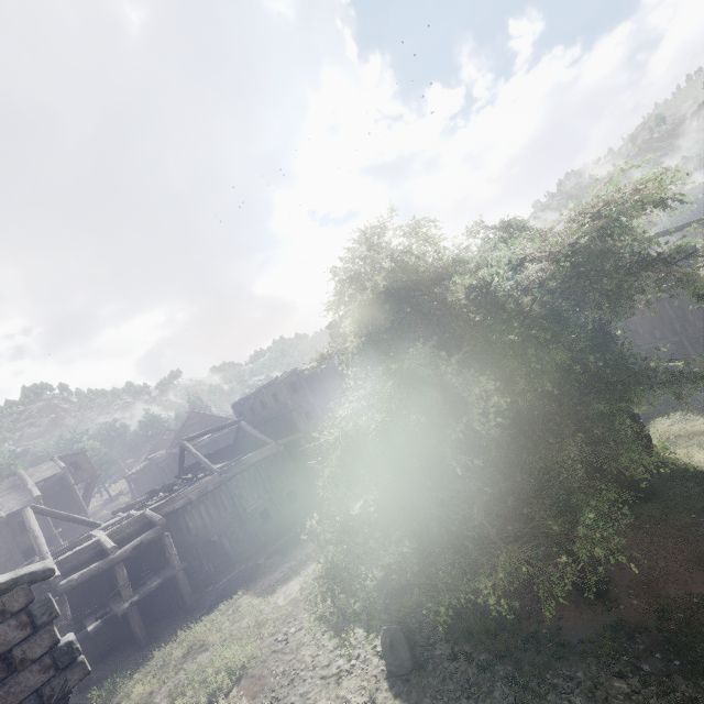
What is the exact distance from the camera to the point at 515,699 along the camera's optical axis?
779 centimetres

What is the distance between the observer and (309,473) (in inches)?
1326

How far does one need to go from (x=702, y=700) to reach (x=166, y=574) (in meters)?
20.4

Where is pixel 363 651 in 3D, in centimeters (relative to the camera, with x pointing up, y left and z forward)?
(-919, -35, 1079)

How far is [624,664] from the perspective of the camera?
762 centimetres

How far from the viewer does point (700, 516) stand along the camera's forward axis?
10797mm

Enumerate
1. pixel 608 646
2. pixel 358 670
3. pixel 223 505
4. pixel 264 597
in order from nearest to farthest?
1. pixel 608 646
2. pixel 358 670
3. pixel 264 597
4. pixel 223 505

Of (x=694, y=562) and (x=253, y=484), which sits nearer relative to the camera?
(x=694, y=562)

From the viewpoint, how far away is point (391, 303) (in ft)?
23.6

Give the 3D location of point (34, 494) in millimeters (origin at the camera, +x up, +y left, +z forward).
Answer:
(-10996, 24497, 27172)

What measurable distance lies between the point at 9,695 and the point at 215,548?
2309cm

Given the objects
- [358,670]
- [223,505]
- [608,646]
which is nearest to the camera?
[608,646]

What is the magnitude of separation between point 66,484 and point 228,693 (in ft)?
101

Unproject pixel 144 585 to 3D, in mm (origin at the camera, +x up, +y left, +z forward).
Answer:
(-11943, 10594, 17984)

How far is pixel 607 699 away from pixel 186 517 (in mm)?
21342

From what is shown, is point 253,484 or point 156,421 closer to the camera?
point 253,484

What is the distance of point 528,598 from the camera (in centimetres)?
1032

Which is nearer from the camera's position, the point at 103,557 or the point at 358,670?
the point at 358,670

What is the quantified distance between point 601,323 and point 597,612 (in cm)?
747

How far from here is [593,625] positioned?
8750mm

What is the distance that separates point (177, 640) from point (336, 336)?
1556 cm

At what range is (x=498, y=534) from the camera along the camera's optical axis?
535 cm

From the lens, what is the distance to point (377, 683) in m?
9.50
